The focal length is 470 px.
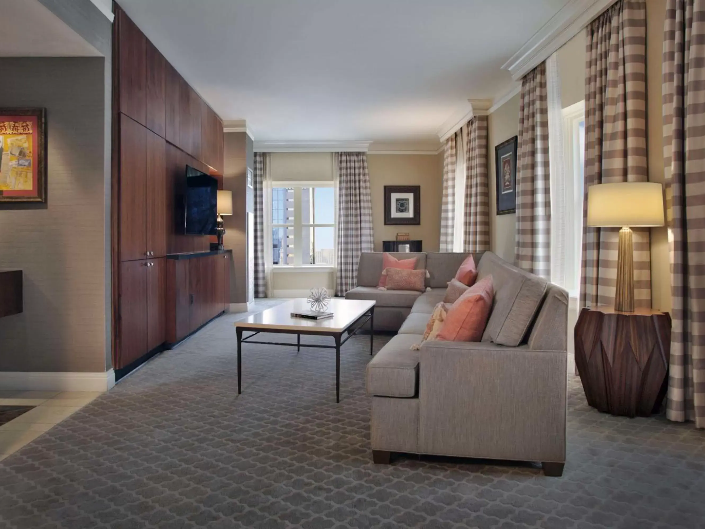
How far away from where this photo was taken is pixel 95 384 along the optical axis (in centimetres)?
321

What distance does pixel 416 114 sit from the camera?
6.54m

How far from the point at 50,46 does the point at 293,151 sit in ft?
17.8

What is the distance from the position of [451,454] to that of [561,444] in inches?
18.3

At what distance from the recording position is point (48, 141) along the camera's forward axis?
3169 millimetres

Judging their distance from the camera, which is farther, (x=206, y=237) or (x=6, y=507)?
(x=206, y=237)

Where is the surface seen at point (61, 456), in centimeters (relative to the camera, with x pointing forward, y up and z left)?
(220, -91, 138)

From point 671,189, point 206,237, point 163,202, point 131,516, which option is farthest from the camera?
point 206,237

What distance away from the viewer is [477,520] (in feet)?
5.57

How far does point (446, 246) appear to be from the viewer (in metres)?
7.42

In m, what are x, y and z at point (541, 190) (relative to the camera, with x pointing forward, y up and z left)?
(4.38, 0.68, -1.75)

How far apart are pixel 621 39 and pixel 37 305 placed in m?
4.27

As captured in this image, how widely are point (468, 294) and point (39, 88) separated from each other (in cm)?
316

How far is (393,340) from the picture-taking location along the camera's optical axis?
2.88 metres

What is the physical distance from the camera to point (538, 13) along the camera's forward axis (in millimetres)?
3623

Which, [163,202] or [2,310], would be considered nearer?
[2,310]

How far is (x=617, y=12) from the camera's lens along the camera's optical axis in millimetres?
3116

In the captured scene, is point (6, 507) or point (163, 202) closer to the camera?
point (6, 507)

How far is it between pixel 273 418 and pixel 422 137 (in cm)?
630

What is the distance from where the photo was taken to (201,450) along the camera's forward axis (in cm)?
227

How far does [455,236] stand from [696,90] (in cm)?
484

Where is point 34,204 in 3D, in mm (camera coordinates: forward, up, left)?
(3174, 413, 2177)

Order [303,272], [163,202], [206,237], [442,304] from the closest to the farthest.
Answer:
[442,304]
[163,202]
[206,237]
[303,272]
